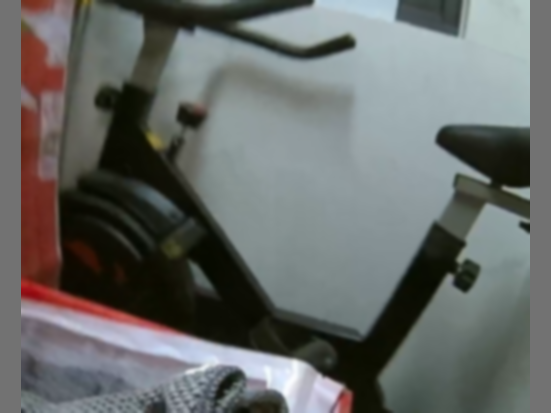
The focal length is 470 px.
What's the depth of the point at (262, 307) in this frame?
31.5 in
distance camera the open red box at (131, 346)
10.8 in
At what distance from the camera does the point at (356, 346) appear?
30.3 in
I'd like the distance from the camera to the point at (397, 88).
37.2 in
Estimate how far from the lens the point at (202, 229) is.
32.1 in
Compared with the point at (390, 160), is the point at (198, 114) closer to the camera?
Yes
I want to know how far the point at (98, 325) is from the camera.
11.2 in
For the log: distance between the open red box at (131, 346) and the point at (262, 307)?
21.1 in
